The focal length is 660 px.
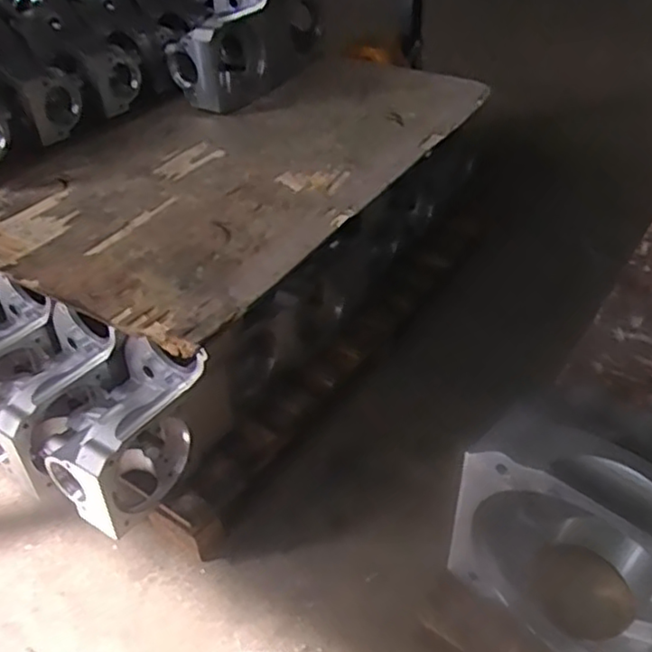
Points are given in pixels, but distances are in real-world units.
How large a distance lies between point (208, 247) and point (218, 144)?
0.38 m

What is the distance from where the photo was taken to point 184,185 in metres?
1.21

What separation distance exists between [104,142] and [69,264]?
41.3cm

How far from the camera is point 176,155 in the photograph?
4.238 feet

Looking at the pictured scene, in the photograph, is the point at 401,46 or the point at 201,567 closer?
the point at 201,567

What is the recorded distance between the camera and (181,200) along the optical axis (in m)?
1.15

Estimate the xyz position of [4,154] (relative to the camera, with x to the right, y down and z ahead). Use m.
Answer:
(-0.610, -0.324, 1.242)

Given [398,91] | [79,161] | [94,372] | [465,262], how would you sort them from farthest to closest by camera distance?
[465,262], [398,91], [79,161], [94,372]

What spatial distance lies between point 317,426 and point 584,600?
0.77 m

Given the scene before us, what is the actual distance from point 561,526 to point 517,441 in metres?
0.13

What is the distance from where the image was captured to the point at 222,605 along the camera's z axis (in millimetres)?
1058

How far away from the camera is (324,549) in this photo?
44.69 inches

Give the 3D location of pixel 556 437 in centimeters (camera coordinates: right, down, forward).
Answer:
(14.9, 7.2, 42.3)

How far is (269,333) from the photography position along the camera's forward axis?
1.21 meters

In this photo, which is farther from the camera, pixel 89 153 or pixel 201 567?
pixel 89 153

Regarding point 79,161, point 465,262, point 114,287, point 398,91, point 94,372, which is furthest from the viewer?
point 465,262

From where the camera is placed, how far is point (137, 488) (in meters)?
1.10

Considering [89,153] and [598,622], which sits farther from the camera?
[89,153]

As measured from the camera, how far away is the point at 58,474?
1003 mm

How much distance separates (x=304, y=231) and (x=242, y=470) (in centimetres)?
44.8

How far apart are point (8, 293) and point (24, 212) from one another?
168 mm

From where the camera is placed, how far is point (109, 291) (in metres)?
0.94

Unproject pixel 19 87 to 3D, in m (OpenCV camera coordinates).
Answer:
(-0.580, -0.452, 1.241)
